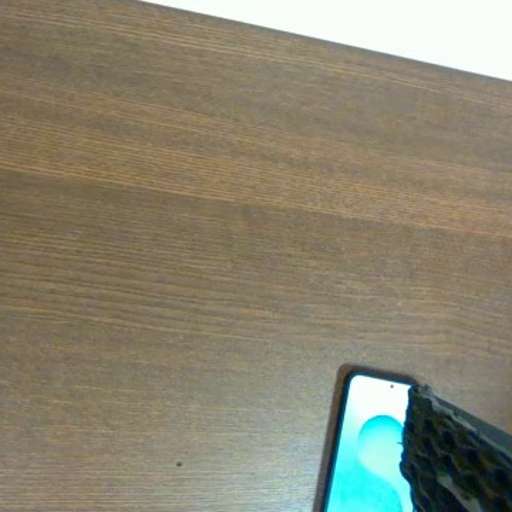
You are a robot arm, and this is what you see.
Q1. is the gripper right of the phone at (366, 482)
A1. Nope

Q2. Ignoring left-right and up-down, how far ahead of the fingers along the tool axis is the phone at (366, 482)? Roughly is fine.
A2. The phone at (366, 482) is 17 cm ahead.

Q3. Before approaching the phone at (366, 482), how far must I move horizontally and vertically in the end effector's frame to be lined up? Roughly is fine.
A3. It's 14 cm to the right and 24 cm down.

